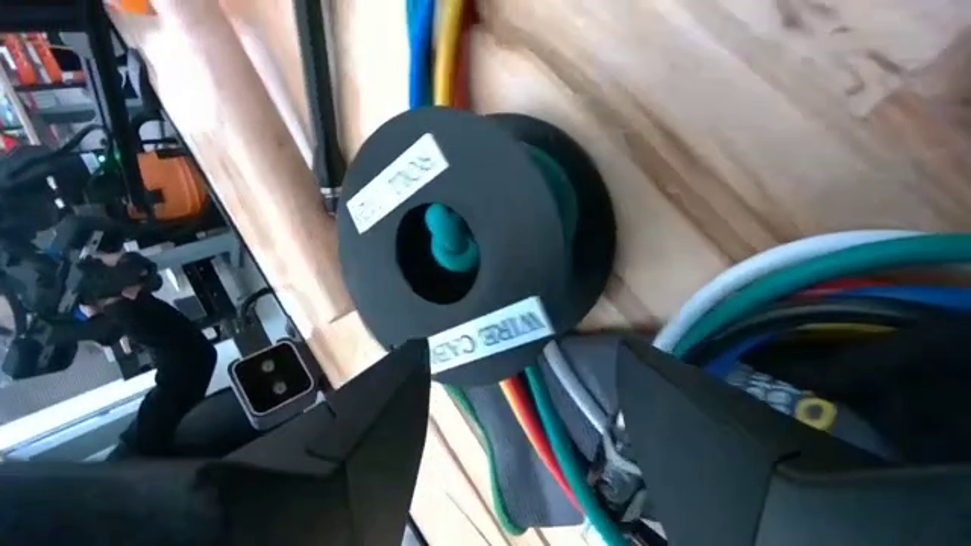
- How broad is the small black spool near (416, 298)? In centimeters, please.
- About 4.4 cm.
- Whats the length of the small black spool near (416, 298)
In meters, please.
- I'd say 0.074 m.
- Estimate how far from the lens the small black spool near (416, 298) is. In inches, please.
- About 4.8 in.
